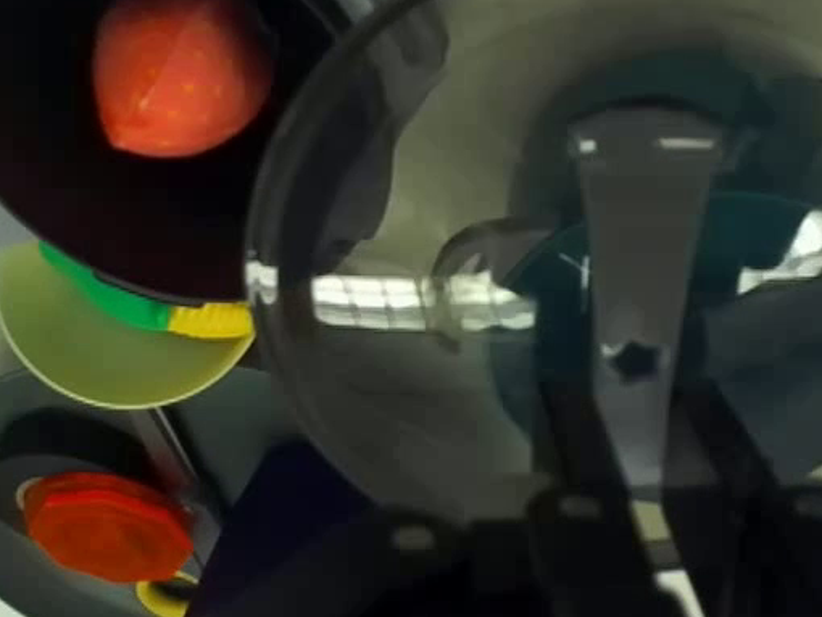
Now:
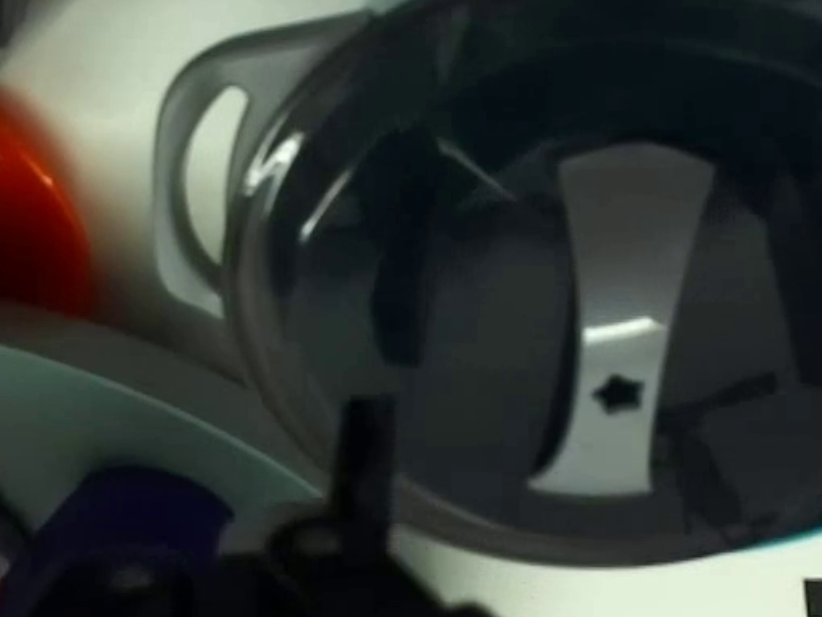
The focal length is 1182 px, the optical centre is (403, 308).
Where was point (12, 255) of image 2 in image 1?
hidden
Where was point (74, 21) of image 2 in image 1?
hidden
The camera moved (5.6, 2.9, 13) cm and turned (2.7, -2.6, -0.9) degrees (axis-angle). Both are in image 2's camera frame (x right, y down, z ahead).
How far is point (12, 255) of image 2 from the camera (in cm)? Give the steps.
Same point in image 1: hidden, so can't triangulate
Depth by eye: about 27.8 cm
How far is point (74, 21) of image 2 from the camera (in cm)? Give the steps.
Same point in image 1: hidden, so can't triangulate
Depth by eye: about 25.3 cm
